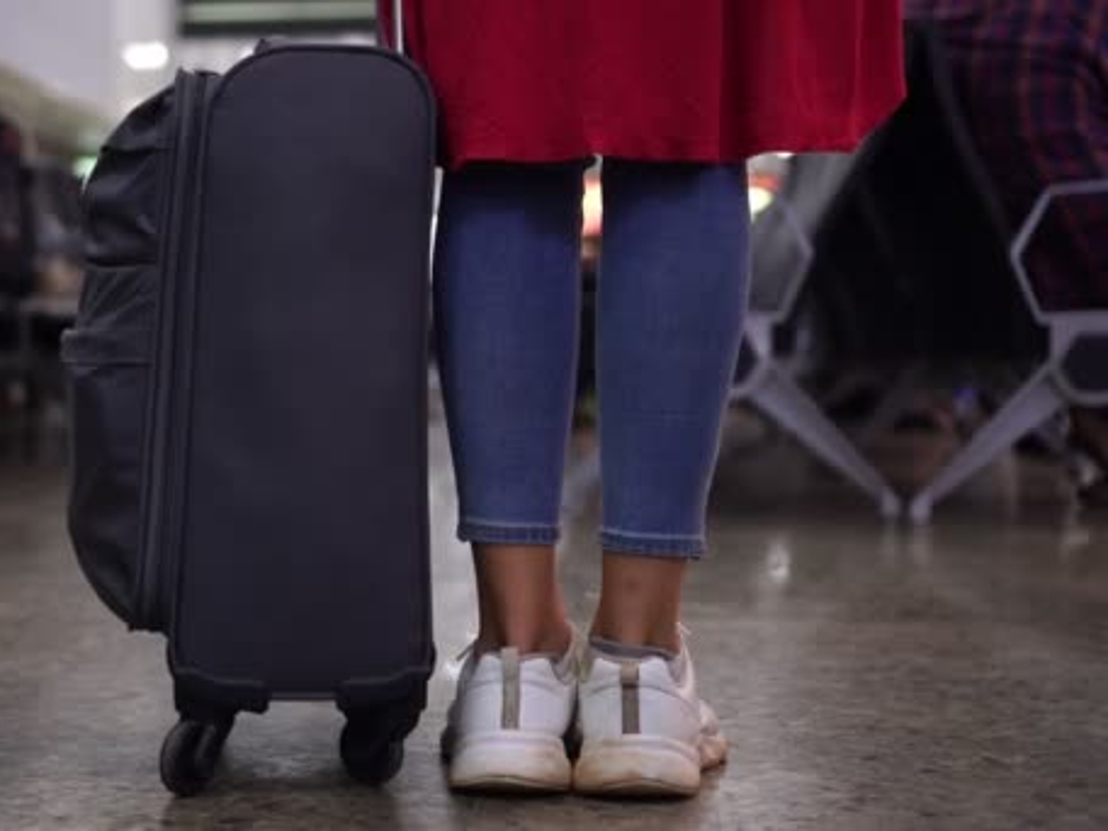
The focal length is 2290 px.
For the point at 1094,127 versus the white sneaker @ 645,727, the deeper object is the point at 1094,127.
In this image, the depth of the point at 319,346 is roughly six feet.
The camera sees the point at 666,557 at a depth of six feet.
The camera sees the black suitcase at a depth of six feet.
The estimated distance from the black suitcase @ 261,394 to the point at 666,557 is one foot.
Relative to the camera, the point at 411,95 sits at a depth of six feet.
